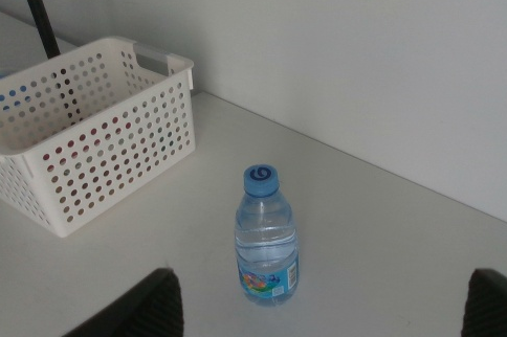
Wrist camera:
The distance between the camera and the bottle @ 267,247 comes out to 17.7 inches.
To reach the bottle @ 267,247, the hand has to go left.
